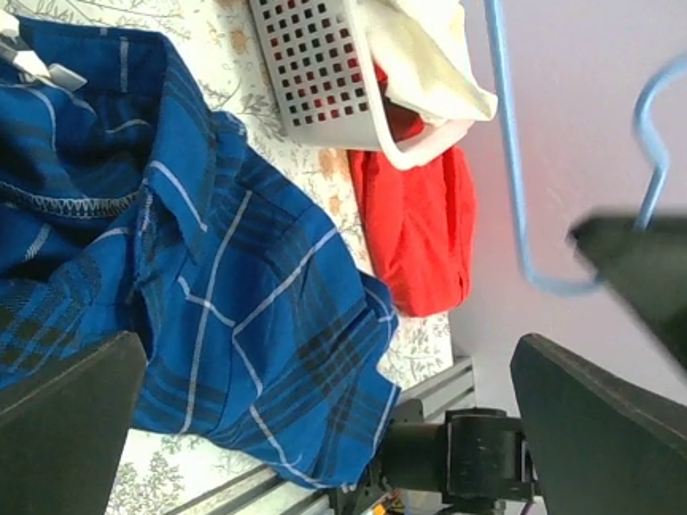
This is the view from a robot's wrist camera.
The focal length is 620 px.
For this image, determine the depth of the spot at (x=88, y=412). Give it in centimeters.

11.7 centimeters

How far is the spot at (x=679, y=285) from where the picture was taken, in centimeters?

19.3 centimeters

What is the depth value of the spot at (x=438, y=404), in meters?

0.759 meters

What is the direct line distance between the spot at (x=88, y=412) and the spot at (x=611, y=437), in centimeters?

9.4 centimeters

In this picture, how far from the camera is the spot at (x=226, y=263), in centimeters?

35.5 centimeters

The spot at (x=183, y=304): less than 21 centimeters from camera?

No

